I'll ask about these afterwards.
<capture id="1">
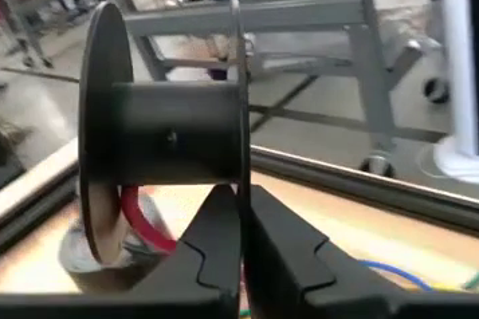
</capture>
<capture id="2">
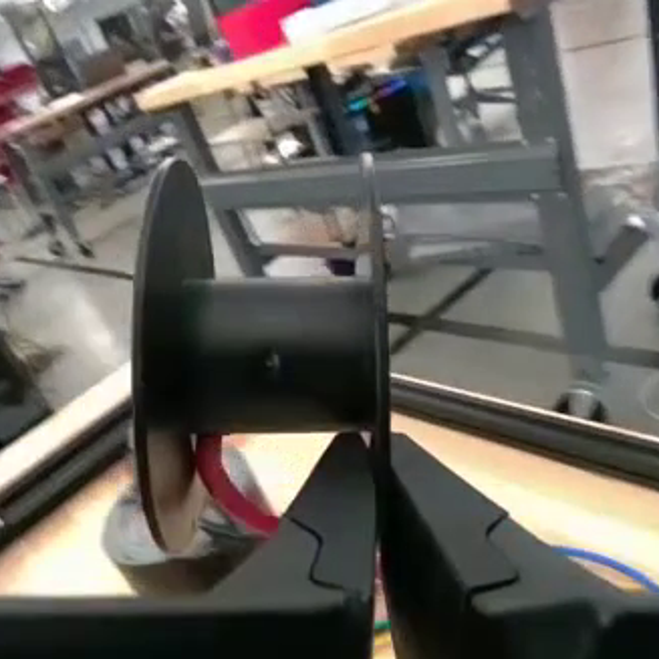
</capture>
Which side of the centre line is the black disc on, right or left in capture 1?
left
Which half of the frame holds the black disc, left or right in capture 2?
left
